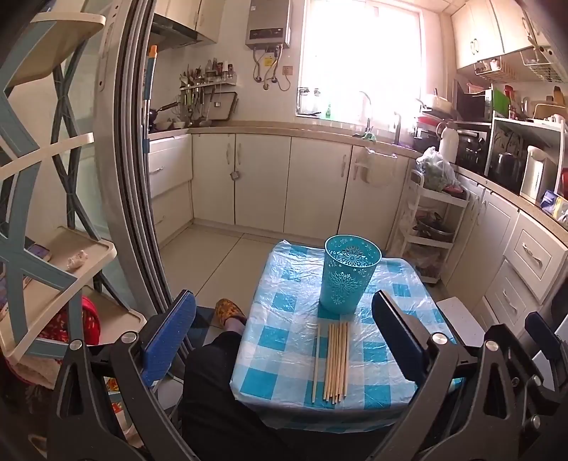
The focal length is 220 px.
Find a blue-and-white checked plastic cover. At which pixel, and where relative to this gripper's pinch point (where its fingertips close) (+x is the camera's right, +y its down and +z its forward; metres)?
[284, 375], offset (0.005, 0.233, 0.209)

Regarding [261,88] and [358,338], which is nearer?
[358,338]

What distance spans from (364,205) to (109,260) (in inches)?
52.79

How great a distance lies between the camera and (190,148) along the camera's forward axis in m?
1.372

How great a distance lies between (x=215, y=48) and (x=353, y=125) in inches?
57.55

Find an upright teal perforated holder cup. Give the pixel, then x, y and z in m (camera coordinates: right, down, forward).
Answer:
(349, 275), at (0.137, 0.091, 0.422)

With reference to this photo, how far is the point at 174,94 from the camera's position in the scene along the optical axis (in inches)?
61.72

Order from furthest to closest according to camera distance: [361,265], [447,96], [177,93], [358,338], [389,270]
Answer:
1. [177,93]
2. [447,96]
3. [389,270]
4. [361,265]
5. [358,338]

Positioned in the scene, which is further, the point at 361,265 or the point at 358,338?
the point at 361,265

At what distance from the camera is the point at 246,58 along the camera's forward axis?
4.756 ft

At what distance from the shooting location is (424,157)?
3.145 ft

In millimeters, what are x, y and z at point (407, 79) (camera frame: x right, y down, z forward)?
(1078, -1306, 1319)

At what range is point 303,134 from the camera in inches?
48.11

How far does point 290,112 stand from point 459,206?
4.804 ft

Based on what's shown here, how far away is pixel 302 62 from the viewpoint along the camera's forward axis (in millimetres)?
1431

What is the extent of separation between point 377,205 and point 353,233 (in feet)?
0.826

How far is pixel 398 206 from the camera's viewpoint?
1263 millimetres

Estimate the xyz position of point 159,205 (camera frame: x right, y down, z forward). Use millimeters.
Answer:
(-777, -158, 1222)

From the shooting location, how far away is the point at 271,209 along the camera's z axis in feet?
4.897
